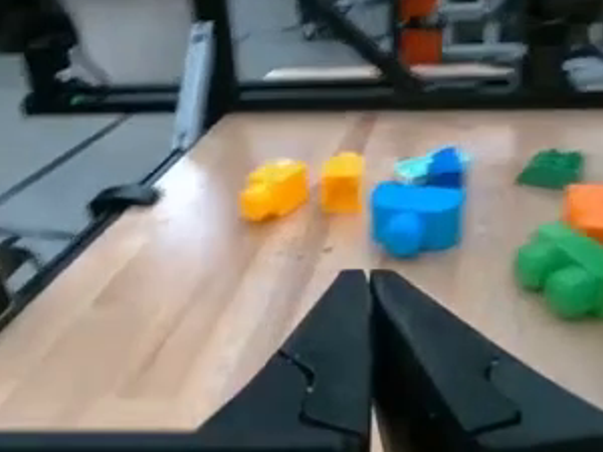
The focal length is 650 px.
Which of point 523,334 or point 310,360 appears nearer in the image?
point 310,360

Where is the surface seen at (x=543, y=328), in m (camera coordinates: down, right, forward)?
(0.058, 0.137, 0.374)

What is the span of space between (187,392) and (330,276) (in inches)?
5.20

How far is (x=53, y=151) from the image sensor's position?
10.119 feet

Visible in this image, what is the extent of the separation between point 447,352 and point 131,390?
0.32 metres

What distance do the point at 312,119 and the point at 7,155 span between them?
273.2 cm

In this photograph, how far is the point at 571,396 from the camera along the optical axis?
0.07m

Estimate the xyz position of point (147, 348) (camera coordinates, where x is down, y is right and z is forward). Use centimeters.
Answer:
(7.2, -9.1, 39.2)

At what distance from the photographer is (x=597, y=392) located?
0.33m

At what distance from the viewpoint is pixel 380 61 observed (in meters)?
0.72

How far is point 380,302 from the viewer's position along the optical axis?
0.09 meters

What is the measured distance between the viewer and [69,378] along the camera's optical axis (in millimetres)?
375

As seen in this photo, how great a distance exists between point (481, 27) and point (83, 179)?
1760 mm

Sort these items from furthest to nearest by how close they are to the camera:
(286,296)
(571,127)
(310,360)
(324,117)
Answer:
(324,117)
(571,127)
(286,296)
(310,360)

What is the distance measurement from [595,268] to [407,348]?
1.063ft

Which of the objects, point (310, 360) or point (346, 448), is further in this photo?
point (310, 360)

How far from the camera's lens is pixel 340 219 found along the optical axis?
513 millimetres

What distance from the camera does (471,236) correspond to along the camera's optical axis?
472 mm

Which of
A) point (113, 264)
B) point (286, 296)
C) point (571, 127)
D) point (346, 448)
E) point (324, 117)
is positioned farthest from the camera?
point (324, 117)

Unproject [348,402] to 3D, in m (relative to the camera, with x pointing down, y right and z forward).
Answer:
(0.017, 0.005, 0.064)

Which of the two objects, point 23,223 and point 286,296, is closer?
point 286,296

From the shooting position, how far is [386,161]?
606 millimetres
